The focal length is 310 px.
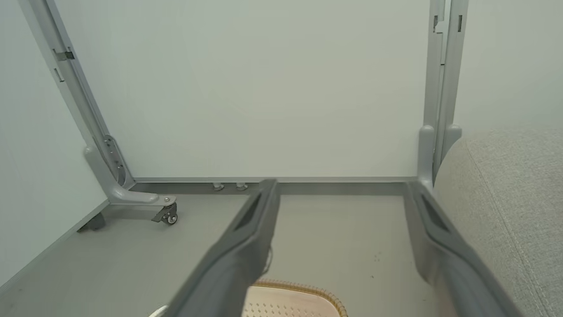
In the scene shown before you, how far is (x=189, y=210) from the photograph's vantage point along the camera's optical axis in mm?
1041

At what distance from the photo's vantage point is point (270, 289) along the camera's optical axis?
52.5 cm

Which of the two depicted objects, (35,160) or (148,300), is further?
(35,160)

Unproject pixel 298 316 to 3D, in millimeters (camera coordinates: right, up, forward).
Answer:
(29, -270, 527)

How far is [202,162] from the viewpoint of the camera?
102.8 cm

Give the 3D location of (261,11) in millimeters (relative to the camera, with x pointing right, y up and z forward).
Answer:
(-47, 349, 760)

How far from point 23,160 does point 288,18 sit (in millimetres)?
700

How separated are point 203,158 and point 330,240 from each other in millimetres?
480

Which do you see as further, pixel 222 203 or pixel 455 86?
pixel 222 203

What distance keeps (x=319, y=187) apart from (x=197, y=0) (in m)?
0.619

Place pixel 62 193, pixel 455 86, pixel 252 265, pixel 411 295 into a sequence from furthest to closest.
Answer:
pixel 62 193 > pixel 455 86 > pixel 411 295 > pixel 252 265

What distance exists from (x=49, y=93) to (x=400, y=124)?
890 millimetres

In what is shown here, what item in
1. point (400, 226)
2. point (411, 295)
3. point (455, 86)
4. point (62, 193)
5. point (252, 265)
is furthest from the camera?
point (62, 193)

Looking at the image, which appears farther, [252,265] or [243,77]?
[243,77]

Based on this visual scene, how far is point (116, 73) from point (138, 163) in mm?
297

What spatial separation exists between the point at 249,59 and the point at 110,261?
0.652 meters

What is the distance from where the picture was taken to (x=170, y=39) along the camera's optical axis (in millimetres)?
856

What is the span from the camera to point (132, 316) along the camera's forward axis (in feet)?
2.363

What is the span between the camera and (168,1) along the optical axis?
80.9 centimetres

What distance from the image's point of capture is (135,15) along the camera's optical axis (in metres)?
0.851

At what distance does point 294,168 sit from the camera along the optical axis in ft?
3.111

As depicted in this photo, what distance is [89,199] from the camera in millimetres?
960

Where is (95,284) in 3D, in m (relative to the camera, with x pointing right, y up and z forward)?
(-0.458, -0.313, 0.832)
